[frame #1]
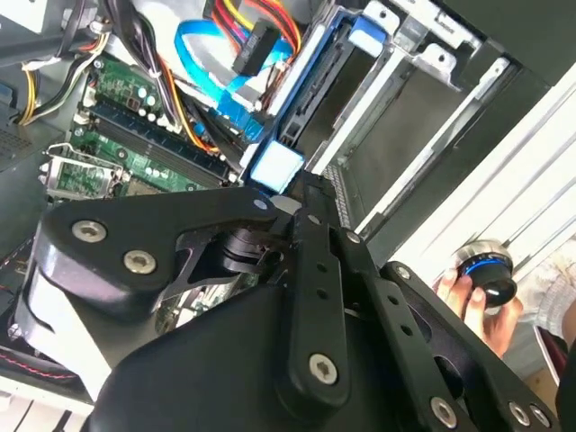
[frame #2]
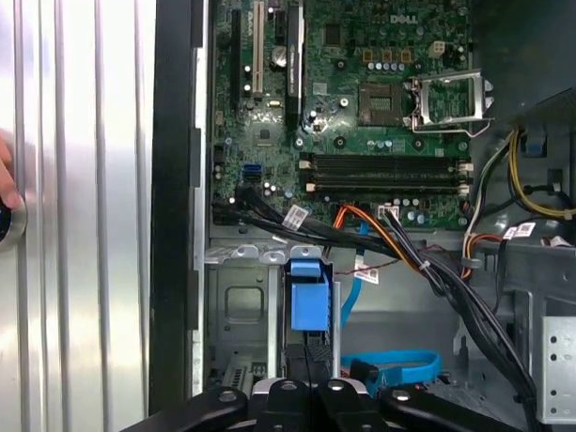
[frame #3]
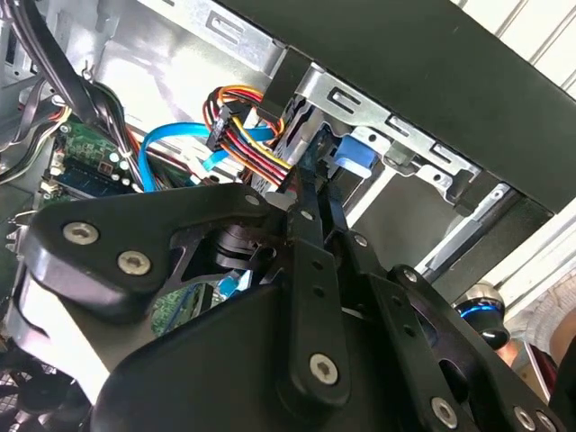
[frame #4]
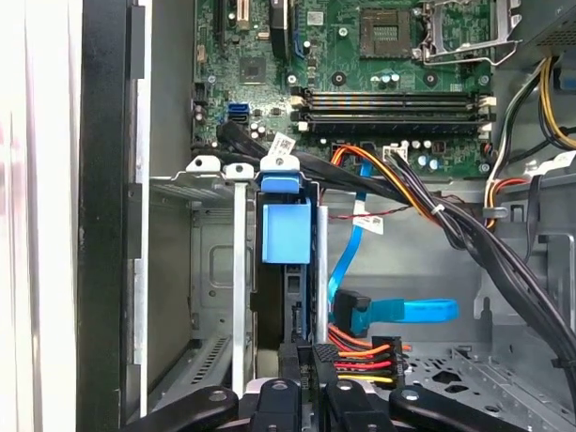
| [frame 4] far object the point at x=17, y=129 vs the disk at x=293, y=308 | the point at x=17, y=129 |
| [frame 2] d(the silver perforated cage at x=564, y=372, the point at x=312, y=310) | 146 mm |
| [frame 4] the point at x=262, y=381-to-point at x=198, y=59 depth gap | 186 mm |
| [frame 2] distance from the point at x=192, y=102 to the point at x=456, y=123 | 250 mm |
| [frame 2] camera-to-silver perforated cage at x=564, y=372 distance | 210 mm |
